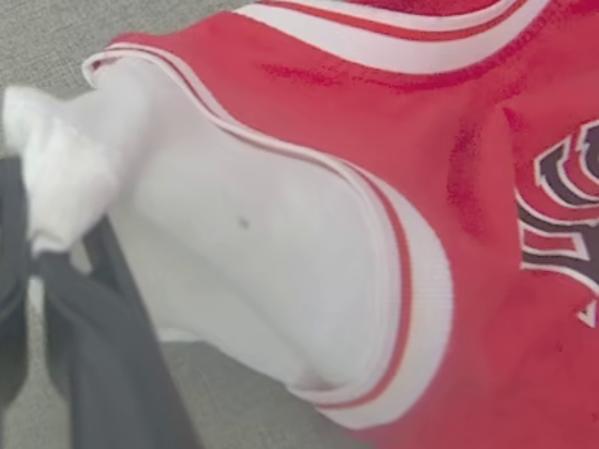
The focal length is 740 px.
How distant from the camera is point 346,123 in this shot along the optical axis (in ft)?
0.772

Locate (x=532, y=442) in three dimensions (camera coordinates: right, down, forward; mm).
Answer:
(56, 55, 219)

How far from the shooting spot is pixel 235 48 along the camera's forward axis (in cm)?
23.6

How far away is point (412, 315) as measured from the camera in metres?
0.158

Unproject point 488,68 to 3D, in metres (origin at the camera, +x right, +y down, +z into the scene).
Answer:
(0.058, -0.050, 0.254)

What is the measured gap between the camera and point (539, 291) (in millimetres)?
226

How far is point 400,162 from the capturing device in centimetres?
23.1

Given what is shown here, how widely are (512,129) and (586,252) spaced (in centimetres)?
4.0

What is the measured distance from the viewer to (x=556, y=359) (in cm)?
23.1

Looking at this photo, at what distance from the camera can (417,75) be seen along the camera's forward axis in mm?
246

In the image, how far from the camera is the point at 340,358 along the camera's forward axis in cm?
15.4

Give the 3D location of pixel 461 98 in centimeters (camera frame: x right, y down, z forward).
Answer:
(4.9, -4.0, 24.8)

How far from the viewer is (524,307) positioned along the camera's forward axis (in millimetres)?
226
